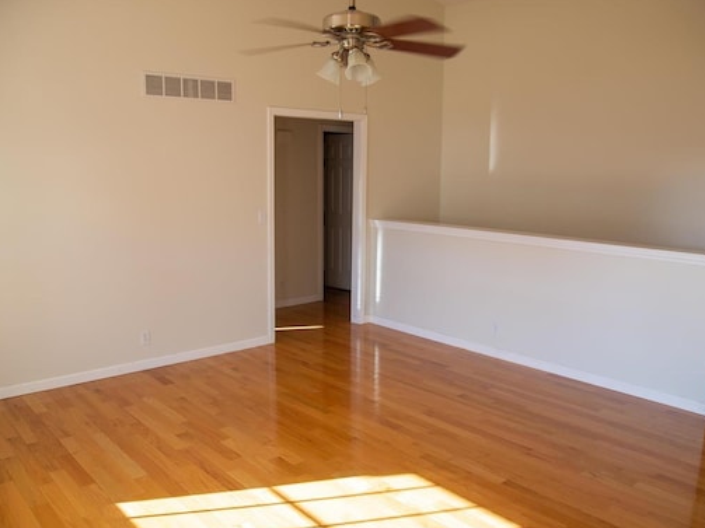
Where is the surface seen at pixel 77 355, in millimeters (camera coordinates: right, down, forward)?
(-2057, 683, 4499)

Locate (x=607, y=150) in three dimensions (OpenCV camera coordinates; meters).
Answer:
(2.35, -1.04, 5.50)

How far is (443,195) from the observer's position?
685 centimetres

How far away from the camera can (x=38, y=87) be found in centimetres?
409

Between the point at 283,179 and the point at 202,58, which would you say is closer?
the point at 202,58

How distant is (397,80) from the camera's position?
246 inches

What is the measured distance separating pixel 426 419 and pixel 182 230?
250 centimetres

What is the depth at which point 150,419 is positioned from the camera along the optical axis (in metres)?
3.88

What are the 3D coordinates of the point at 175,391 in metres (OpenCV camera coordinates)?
(-1.29, 0.93, 4.37)

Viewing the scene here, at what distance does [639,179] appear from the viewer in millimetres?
5292

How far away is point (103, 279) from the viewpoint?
4.55 metres

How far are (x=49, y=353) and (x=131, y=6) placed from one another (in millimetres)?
2614

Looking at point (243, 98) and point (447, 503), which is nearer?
point (447, 503)

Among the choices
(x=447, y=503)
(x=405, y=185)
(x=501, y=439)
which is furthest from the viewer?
(x=405, y=185)

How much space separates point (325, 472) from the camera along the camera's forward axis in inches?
127

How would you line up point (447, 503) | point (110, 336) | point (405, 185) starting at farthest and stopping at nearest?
1. point (405, 185)
2. point (110, 336)
3. point (447, 503)

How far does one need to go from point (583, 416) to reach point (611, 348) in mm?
738

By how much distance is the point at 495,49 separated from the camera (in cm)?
621

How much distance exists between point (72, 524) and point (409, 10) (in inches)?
216

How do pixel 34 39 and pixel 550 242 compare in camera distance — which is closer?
pixel 34 39

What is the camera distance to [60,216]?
4.30 meters

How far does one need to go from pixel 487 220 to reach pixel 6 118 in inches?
179

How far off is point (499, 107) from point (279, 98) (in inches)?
93.0
